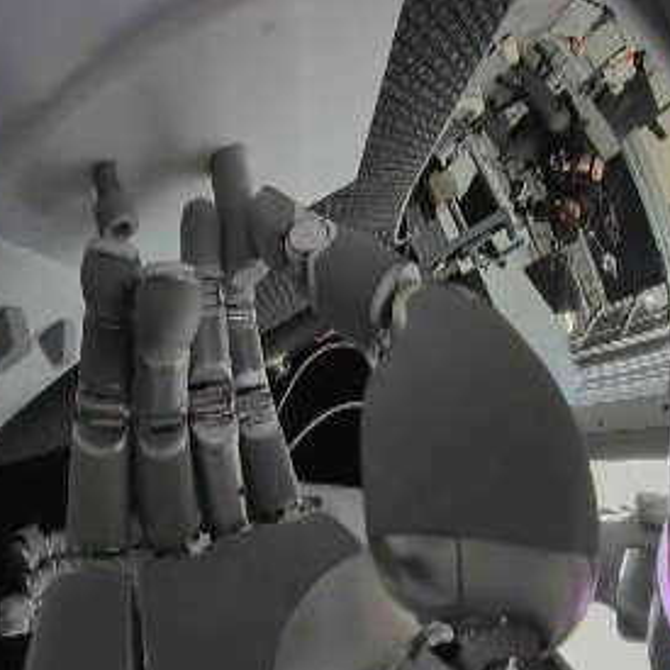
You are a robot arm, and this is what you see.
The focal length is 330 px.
Input: How far away does the point at (393, 186) sit from the point where this was shot?
Output: 302 millimeters
Input: I'd like the distance from the camera to the point at (532, 298).
Output: 2837 millimeters
Input: Is the point at (532, 310) at less than 1000 millimeters from the camera? Reply YES or NO.
Output: NO
Input: So how far away from us is the point at (588, 400) in this picture?
Output: 2795 millimeters
Input: In this picture, how far from the camera is the point at (237, 59)?
Output: 83 millimeters
Input: I want to know how far the point at (359, 101) is from the camera.
Output: 148 millimeters
